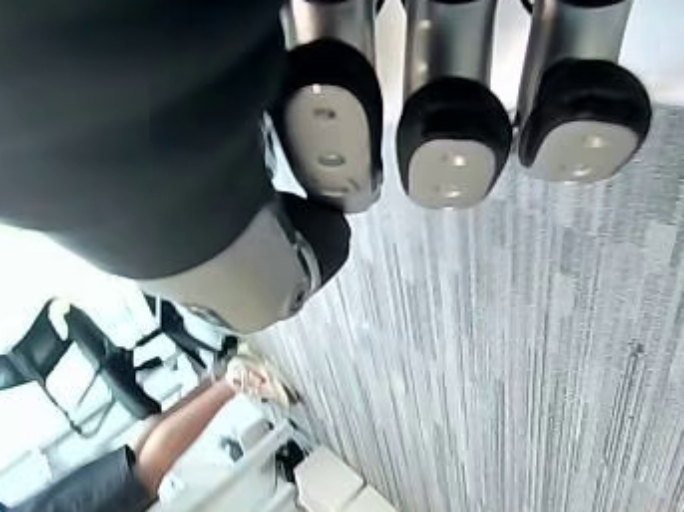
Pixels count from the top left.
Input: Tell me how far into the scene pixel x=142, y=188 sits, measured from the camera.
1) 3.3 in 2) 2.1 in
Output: 1
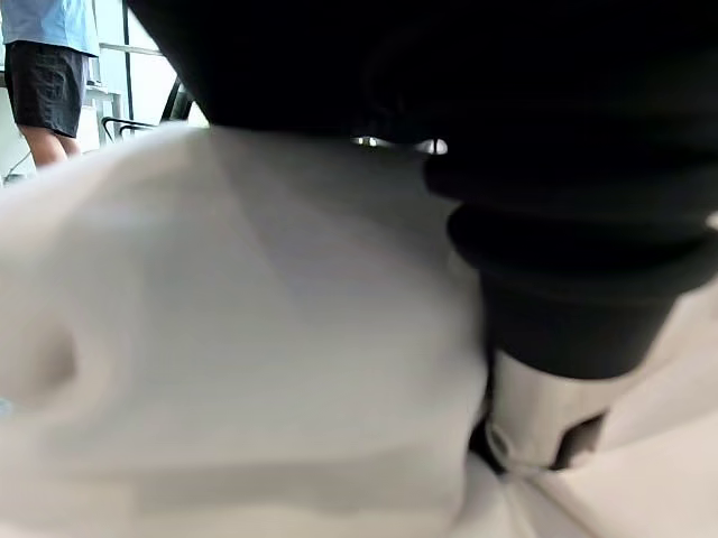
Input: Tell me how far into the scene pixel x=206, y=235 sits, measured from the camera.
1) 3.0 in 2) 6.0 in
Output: 1
